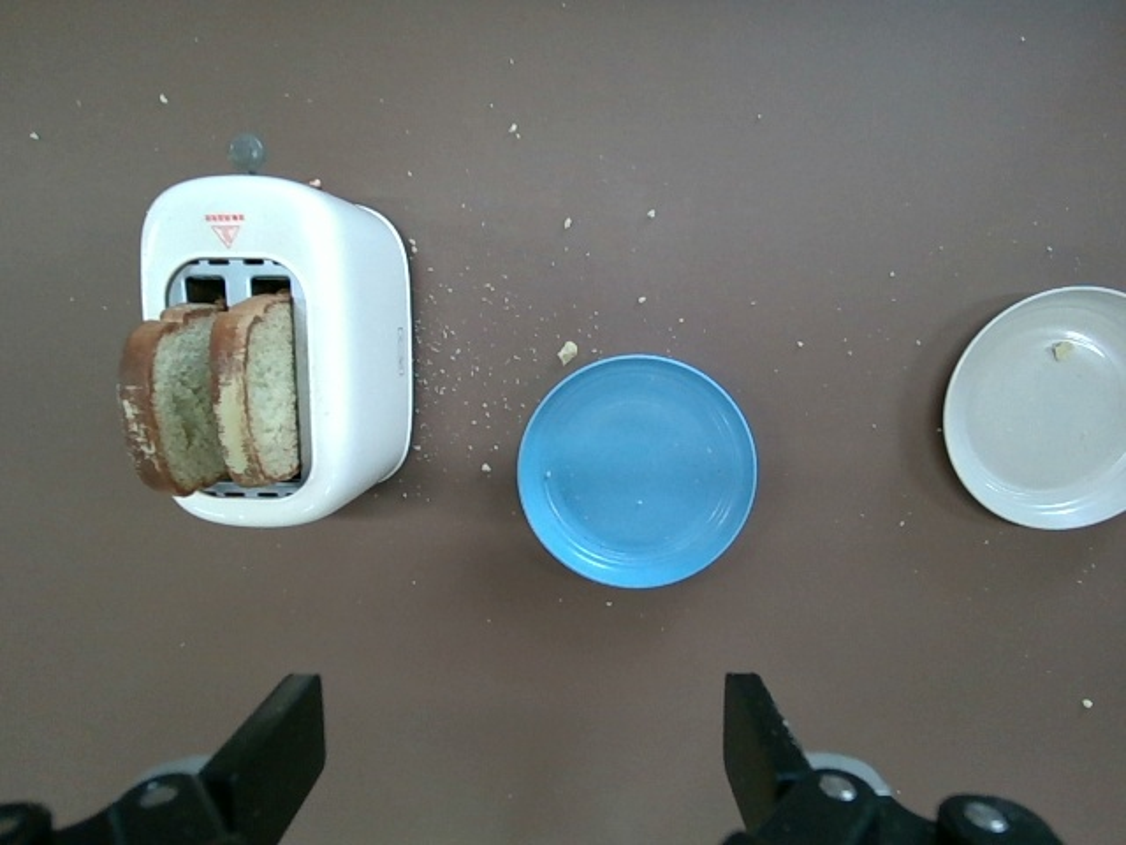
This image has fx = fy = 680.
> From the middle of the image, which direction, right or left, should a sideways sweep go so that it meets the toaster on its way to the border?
Left.
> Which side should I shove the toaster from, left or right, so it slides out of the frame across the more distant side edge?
Left.
